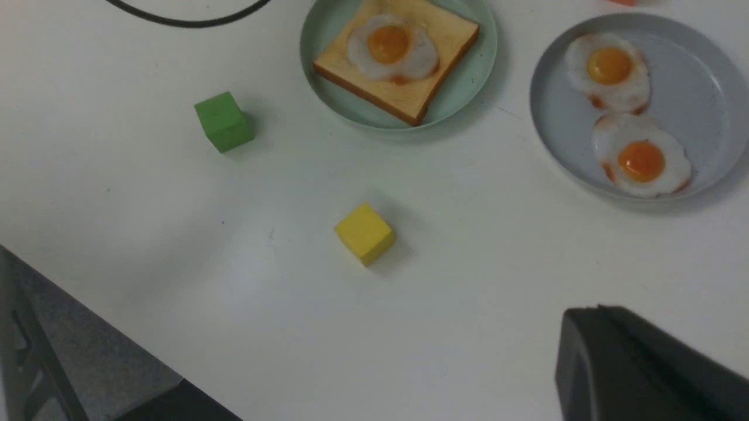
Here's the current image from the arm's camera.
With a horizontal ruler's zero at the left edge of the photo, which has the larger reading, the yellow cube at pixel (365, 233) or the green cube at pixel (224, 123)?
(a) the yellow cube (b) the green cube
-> (a) the yellow cube
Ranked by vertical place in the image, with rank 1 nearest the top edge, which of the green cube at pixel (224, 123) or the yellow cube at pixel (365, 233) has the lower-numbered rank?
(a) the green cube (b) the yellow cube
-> (a) the green cube
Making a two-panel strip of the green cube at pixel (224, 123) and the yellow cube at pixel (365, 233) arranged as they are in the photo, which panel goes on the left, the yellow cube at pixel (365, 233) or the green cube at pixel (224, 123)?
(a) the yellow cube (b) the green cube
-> (b) the green cube
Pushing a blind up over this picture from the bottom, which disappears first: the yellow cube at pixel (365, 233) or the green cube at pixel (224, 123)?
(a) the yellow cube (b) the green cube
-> (a) the yellow cube
